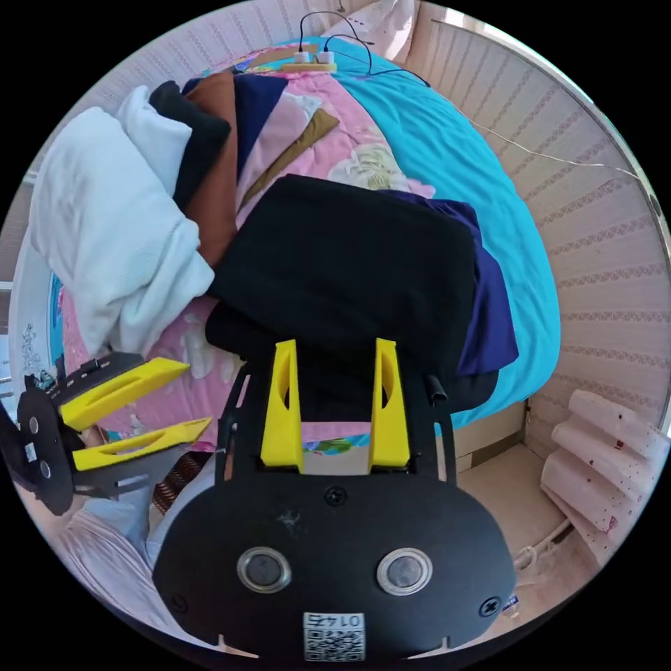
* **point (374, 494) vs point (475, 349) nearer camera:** Point (374, 494).
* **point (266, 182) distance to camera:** 217 mm.
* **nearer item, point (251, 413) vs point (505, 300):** Point (251, 413).
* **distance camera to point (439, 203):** 199 mm.
